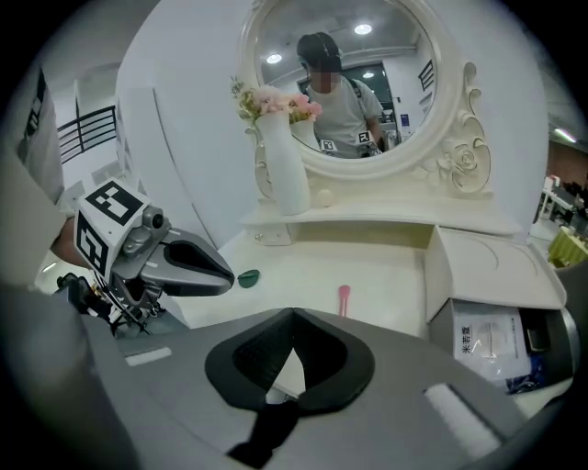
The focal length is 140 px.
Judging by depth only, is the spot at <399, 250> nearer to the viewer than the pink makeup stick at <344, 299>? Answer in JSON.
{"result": false}

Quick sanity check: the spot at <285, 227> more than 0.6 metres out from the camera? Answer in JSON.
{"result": false}

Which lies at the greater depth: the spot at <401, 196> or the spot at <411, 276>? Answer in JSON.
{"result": "spot at <401, 196>"}

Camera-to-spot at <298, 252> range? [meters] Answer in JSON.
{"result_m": 0.359}

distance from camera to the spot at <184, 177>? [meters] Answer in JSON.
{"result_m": 0.739}

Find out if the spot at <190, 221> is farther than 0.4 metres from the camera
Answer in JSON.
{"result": true}

